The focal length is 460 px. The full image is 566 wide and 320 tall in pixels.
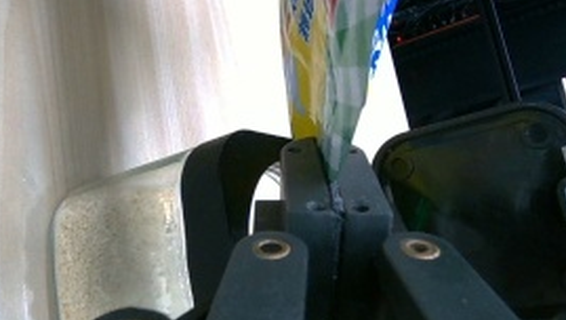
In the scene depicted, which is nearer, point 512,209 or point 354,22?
point 354,22

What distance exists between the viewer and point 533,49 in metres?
1.727

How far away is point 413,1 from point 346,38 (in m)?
1.861

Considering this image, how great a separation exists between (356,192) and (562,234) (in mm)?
105

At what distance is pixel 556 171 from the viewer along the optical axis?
0.511 feet

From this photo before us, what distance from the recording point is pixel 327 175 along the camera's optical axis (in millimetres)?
94

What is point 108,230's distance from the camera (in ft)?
0.462

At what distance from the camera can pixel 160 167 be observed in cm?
13.7

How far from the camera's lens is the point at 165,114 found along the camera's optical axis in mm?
224

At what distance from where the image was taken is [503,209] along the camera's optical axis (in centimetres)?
16.3

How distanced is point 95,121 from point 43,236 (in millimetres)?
53

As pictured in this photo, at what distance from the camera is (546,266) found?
0.155 meters

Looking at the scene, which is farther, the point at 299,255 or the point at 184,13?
the point at 184,13

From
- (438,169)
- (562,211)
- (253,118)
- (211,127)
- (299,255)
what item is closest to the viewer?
(299,255)

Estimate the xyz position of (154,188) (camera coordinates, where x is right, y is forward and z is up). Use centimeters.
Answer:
(-3.7, 13.3, -0.8)

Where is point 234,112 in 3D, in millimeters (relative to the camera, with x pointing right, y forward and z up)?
(-29, 276, 29)

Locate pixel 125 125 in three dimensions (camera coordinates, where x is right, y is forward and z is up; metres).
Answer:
(-0.070, 0.201, 0.015)

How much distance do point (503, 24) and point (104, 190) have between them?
208.7cm

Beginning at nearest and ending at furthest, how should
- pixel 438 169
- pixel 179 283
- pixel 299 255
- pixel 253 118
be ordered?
1. pixel 299 255
2. pixel 179 283
3. pixel 438 169
4. pixel 253 118

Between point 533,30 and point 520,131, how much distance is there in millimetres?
1928

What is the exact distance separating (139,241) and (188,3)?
17.3 cm

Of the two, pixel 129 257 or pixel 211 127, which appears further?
pixel 211 127

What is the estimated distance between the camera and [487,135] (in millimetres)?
167
